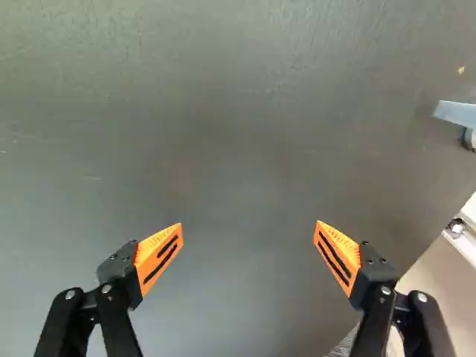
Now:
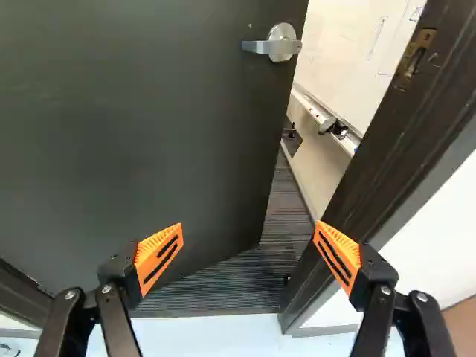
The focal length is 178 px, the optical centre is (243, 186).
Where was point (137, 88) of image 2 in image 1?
[184, 150]
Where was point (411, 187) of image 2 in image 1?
out of view
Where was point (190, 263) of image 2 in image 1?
out of view
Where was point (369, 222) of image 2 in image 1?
out of view
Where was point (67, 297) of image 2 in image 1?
on the gripper
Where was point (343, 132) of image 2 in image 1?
[459, 228]
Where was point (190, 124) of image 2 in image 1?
[253, 209]
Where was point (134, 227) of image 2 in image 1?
hidden
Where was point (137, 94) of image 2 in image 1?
[181, 160]
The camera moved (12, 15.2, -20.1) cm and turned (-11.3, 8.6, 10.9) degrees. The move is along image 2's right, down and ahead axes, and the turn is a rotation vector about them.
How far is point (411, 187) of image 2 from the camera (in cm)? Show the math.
In image 1: out of view, so can't triangulate
Depth by eye ≈ 23.4 cm
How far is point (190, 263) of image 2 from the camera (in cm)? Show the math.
In image 1: out of view, so can't triangulate
Depth by eye ≈ 90.6 cm
